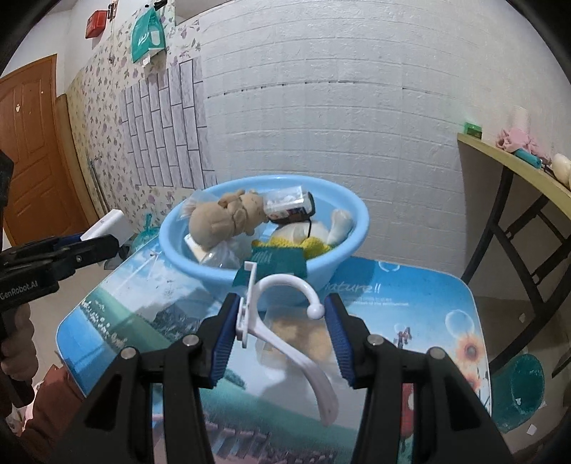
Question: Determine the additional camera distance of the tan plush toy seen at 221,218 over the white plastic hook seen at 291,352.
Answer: 0.103 m

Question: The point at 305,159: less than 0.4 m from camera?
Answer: nope

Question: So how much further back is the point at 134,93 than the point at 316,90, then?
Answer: 0.169 m

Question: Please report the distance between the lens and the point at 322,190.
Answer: 0.327 m

